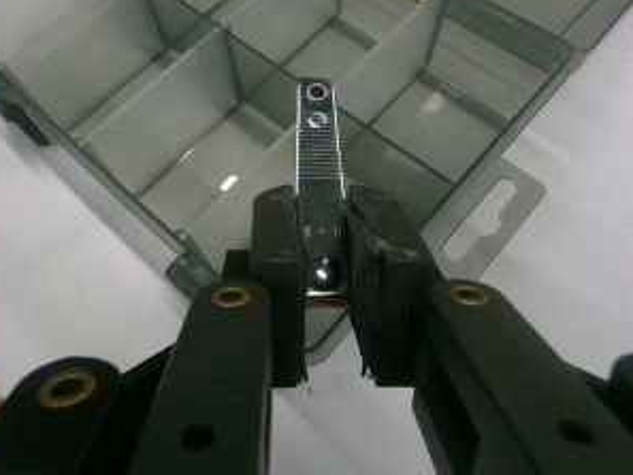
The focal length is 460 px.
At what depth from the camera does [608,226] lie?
17.1 centimetres

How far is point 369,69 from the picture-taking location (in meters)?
0.155

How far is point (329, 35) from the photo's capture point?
205 millimetres

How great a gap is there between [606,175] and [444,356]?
0.483 feet

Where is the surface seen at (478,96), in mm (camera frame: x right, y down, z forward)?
(65, -57, 191)

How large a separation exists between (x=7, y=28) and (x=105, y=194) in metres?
0.079

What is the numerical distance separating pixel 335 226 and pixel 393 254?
0.024 metres

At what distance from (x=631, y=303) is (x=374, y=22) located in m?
0.150

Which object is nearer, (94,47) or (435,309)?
(435,309)

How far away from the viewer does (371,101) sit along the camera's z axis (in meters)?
0.175

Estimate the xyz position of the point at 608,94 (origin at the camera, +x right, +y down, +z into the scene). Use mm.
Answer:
(117, -57, 192)

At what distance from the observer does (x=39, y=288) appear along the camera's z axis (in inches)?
6.56

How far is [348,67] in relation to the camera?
0.199 metres

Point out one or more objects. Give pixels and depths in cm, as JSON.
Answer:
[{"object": "nail clipper", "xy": [318, 141], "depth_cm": 10.8}]

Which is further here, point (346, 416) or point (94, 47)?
point (94, 47)

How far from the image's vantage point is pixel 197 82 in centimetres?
16.3

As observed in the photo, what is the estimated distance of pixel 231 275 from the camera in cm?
8.7

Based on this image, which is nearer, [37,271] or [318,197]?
[318,197]
